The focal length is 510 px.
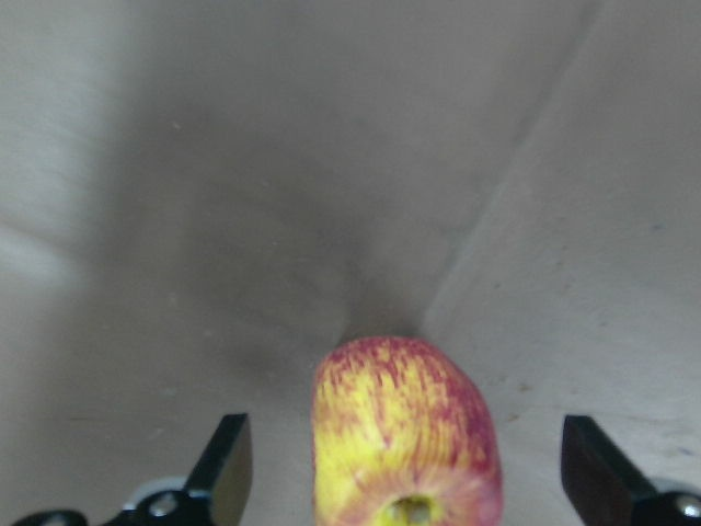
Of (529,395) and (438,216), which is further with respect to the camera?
(529,395)

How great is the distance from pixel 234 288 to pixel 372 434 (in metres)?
0.071

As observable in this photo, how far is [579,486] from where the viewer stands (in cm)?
12.2

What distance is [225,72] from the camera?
0.146 metres

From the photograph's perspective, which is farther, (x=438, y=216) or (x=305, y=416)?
(x=305, y=416)

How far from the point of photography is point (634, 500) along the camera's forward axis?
0.319ft

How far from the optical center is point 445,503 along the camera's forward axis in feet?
0.400

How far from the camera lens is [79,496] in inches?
7.52

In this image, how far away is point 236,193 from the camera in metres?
0.157

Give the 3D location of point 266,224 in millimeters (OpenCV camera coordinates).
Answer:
(-29, -12, 161)

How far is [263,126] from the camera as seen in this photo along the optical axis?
0.495 ft

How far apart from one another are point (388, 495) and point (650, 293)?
0.115 meters

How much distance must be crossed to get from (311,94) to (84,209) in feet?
0.258

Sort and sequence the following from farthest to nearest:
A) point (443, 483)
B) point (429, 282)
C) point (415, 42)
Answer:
point (429, 282) → point (415, 42) → point (443, 483)

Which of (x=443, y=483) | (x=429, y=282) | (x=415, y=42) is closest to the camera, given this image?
(x=443, y=483)

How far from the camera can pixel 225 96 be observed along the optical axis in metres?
0.148

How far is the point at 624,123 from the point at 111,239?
0.533 feet

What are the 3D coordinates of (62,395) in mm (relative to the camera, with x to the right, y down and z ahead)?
(-104, 46, 178)

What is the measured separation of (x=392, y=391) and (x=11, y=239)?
0.128m

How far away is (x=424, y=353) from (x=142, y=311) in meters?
0.094

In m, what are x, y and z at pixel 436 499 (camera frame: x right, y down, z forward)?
(0.018, 0.056, 0.122)

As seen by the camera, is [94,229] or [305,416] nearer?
[94,229]

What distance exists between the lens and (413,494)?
122 millimetres
